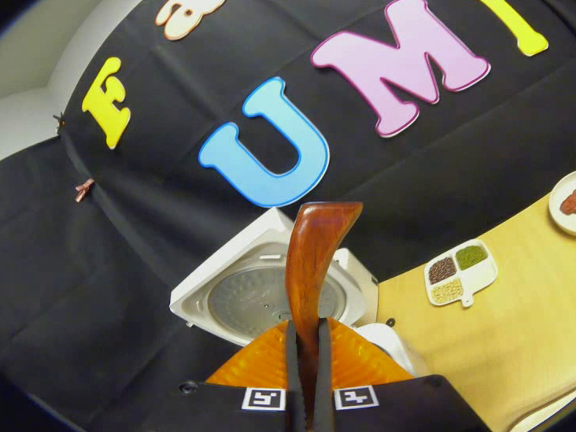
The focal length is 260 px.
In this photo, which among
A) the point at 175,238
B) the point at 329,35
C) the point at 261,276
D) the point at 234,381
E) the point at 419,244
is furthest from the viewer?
the point at 175,238

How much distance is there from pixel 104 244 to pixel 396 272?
1.068m

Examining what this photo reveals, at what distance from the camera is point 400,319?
1.555ft

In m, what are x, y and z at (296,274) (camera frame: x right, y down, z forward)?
(0.004, 0.031, 0.114)

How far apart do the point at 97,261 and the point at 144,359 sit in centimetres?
49.3

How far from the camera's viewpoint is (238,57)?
507 mm

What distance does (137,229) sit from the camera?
0.778 meters

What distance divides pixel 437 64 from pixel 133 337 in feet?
4.649

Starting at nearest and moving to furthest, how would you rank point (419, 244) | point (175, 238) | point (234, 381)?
1. point (234, 381)
2. point (419, 244)
3. point (175, 238)

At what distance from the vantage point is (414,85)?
43.2cm

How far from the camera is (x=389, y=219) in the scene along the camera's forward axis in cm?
60.9

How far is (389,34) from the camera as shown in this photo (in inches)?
15.02

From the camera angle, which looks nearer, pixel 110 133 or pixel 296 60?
pixel 296 60

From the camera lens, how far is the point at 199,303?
1.011 ft

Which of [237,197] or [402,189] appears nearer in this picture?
[402,189]

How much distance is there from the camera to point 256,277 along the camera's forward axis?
0.971 ft

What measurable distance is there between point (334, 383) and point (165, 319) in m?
1.097

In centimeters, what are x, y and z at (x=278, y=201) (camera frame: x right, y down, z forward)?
(-2.4, -4.2, 65.9)

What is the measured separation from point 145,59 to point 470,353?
1.169 meters

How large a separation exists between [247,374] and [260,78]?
0.631m

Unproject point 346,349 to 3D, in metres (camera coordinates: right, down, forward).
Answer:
(0.026, 0.072, 0.100)

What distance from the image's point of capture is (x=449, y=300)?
396 mm

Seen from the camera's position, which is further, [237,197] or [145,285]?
[145,285]
